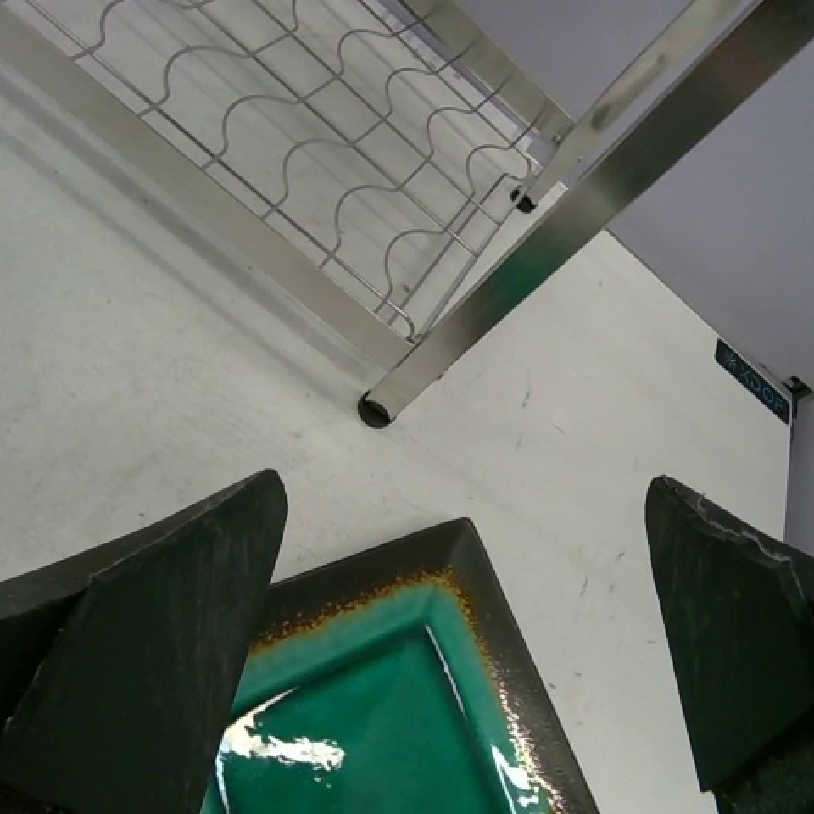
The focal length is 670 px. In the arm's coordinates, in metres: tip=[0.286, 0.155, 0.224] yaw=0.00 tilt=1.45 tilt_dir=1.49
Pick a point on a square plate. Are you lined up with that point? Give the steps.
Square plate: at (394, 696)
Spot straight below the gripper: (233, 650)
Error right in the image ≈ 0.078 m
Error up in the image ≈ -0.014 m
Image right, in the arm's axes = (cos(yaw), sin(yaw)) = (cos(0.00), sin(0.00)) = (1.000, 0.000)
Image up, in the arm's axes = (-sin(yaw), cos(yaw)) = (0.000, 1.000)
Move = error right · image right + error up · image up = 0.078 · (1.000, 0.000) + (-0.014) · (0.000, 1.000) = (0.078, -0.014) m
Target = tip + move = (0.286, 0.155) + (0.078, -0.014) = (0.364, 0.141) m
Length of the move = √(0.078² + (-0.014)²) = 0.079 m
Lined up (within 0.02 m)? 0.079 ≥ 0.02, so no
